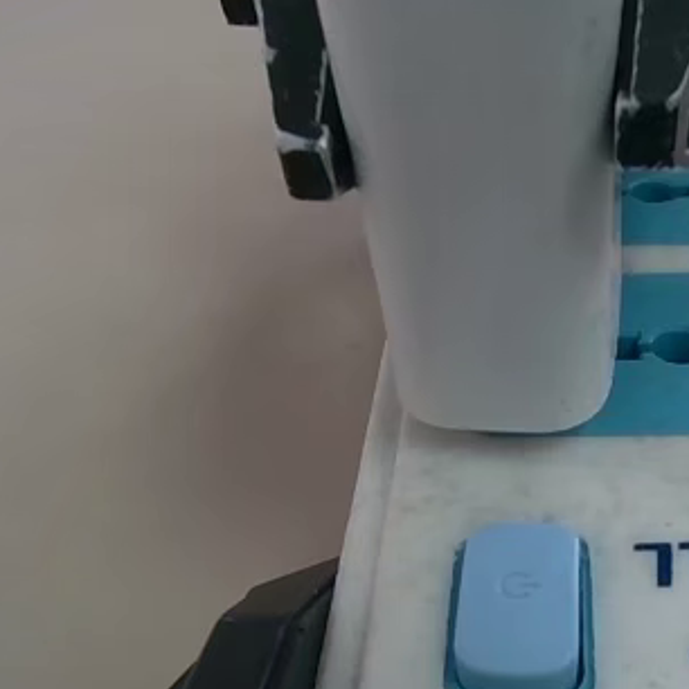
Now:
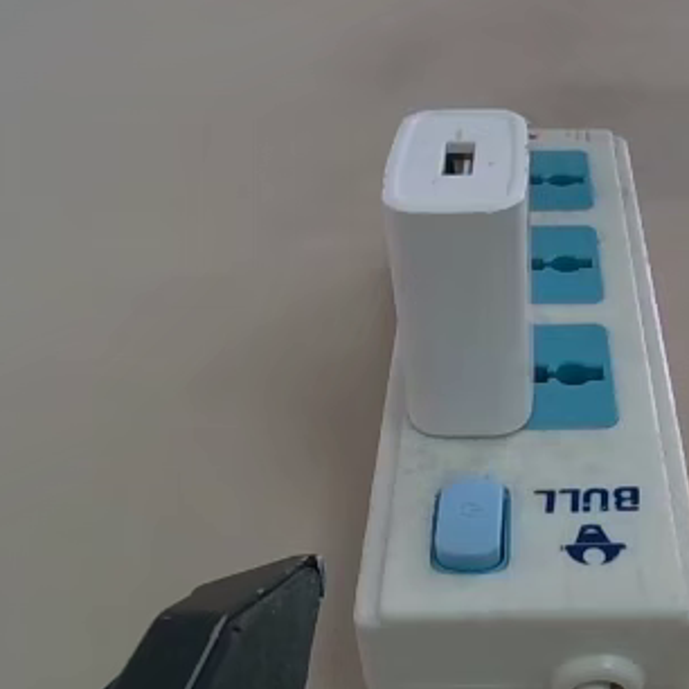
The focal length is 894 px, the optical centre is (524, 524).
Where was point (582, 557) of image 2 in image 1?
out of view
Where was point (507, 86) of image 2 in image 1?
hidden
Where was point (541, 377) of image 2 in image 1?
[630, 352]
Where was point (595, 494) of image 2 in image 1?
out of view
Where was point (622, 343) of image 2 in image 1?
out of view
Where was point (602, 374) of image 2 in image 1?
out of view
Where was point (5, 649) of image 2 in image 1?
out of view
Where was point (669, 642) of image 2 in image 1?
out of view
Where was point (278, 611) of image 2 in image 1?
on the gripper
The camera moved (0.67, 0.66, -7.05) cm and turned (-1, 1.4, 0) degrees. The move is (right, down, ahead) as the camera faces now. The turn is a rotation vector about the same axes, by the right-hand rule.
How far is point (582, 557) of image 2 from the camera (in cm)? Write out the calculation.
Match in image 1: out of view, so can't triangulate
Estimated depth: about 14.9 cm
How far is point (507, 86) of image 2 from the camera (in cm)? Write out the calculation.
Match in image 1: hidden, so can't triangulate
Estimated depth: about 35.6 cm
